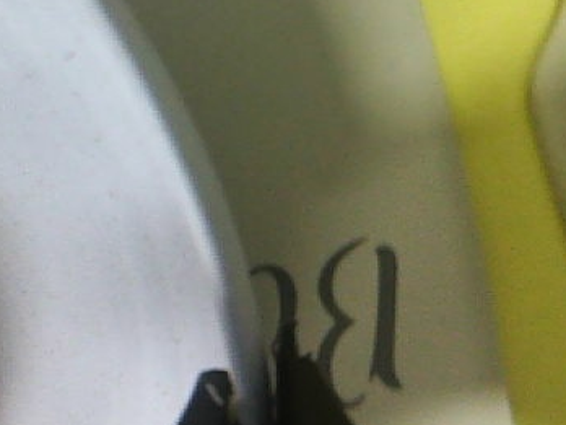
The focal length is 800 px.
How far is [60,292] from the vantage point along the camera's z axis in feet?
0.493

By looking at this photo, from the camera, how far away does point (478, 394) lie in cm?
13.9

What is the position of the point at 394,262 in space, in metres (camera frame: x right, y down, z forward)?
(0.020, 0.009, 0.143)

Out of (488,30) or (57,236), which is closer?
(488,30)

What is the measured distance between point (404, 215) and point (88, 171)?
0.185 feet

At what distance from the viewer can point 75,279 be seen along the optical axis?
0.148 meters

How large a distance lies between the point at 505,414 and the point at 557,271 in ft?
0.089

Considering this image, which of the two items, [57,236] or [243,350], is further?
[57,236]

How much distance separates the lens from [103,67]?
0.135m

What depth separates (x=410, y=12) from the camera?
0.446ft

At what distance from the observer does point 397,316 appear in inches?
5.68

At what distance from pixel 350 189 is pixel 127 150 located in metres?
0.040

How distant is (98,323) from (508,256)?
74mm

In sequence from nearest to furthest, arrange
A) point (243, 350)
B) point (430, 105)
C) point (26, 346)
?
point (243, 350)
point (430, 105)
point (26, 346)

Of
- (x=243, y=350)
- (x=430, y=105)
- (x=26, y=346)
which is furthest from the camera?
(x=26, y=346)

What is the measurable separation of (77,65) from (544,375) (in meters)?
0.093

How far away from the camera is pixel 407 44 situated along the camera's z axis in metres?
0.137

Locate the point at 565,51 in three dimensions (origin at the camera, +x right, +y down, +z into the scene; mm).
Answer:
(42, -24, 123)

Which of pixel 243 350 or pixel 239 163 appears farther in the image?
pixel 239 163

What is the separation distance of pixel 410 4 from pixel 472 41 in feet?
0.045

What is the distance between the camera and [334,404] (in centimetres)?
10.0

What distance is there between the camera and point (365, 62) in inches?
5.56

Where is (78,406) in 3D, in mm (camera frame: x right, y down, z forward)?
(-39, 37, 154)
